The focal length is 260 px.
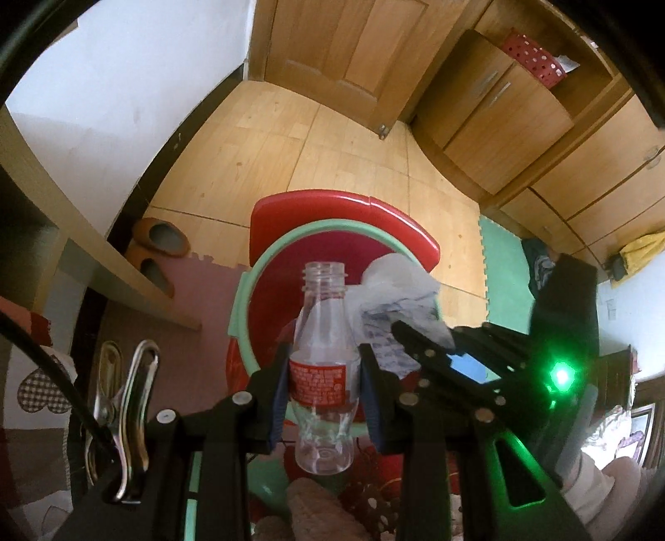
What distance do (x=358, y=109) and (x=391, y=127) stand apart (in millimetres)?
185

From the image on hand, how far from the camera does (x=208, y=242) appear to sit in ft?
2.45

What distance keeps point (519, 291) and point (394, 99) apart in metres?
1.14

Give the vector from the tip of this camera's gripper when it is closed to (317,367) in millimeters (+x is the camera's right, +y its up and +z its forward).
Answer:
(-1, 3, -34)

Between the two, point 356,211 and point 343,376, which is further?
point 356,211

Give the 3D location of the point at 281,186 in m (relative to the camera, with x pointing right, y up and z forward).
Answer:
(-0.146, 0.358, 0.874)

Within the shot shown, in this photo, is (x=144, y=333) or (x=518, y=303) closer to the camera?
(x=144, y=333)

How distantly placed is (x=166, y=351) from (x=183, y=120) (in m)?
0.83

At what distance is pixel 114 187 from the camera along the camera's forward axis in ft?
1.68

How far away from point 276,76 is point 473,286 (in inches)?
56.46

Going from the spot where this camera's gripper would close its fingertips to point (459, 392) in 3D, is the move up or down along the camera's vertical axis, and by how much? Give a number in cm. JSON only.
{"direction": "down", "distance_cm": 2.6}

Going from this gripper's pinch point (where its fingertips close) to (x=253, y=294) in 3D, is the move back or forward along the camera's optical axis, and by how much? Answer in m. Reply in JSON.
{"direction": "forward", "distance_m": 0.131}

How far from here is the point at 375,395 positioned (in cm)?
8.1

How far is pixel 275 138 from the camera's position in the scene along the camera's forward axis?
941 millimetres

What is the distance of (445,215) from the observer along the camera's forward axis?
1.04 meters

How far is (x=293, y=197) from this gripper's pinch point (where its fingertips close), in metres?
0.22

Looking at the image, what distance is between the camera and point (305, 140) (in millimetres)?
976

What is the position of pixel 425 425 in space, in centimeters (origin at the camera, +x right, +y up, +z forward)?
(3.0, -4.1, 6.3)

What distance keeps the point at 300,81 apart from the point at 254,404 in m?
1.43

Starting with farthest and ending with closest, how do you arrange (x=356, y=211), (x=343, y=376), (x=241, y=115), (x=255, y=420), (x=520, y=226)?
(x=520, y=226)
(x=241, y=115)
(x=356, y=211)
(x=343, y=376)
(x=255, y=420)

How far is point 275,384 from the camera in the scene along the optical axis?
0.09m

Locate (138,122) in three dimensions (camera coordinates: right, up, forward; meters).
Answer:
(-0.548, 0.486, 0.495)

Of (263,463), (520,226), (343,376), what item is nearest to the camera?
(343,376)

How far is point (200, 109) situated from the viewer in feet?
2.64

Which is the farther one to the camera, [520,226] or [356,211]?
[520,226]

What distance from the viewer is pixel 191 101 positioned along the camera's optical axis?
28.15 inches

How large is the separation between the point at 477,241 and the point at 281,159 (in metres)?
0.96
